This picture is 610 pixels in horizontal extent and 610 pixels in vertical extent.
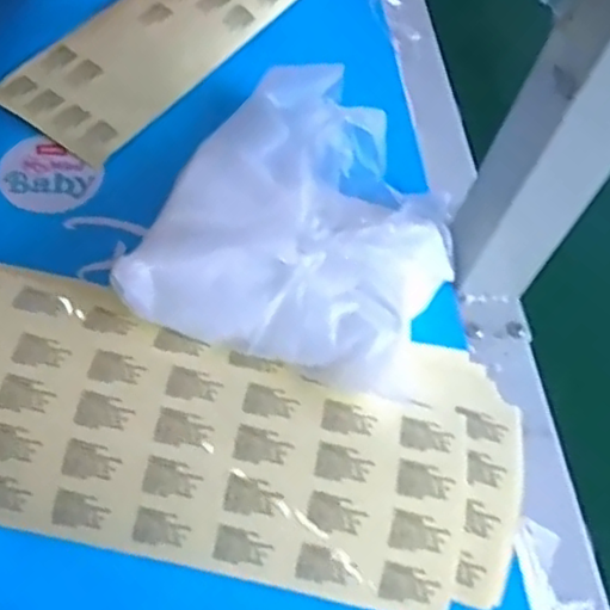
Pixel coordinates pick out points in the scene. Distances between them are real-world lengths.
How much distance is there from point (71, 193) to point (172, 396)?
0.164 metres

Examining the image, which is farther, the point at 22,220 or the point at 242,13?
the point at 242,13

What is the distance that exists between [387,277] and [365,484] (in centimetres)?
10.2

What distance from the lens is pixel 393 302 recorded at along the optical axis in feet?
1.265

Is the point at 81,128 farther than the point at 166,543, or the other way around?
the point at 81,128

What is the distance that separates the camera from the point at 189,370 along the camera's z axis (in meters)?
0.372

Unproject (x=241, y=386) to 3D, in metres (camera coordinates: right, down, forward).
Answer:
(-0.031, 0.039, 0.371)

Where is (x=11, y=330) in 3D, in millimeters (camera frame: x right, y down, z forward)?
(-143, 12, 366)

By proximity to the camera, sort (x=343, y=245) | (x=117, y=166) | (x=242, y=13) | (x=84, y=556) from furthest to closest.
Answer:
(x=242, y=13), (x=117, y=166), (x=343, y=245), (x=84, y=556)

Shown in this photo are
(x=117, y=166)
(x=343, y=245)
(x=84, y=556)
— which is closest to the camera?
(x=84, y=556)

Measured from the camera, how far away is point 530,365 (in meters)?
0.454

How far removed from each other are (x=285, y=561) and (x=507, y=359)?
7.06 inches

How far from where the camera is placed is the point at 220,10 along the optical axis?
553mm

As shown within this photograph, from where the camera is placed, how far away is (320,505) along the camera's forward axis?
35.2 cm

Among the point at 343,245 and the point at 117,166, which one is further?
the point at 117,166

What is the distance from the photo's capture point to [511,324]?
463 millimetres

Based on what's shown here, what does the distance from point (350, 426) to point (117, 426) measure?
10.8cm

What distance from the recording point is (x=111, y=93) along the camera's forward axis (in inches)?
19.34

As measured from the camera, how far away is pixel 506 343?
0.457 metres

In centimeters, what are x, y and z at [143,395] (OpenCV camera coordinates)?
(-7.5, 4.2, 35.8)

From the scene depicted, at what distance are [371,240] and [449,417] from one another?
9.6 cm

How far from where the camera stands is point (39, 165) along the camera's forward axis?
1.504 ft

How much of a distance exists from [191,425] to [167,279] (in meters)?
0.072
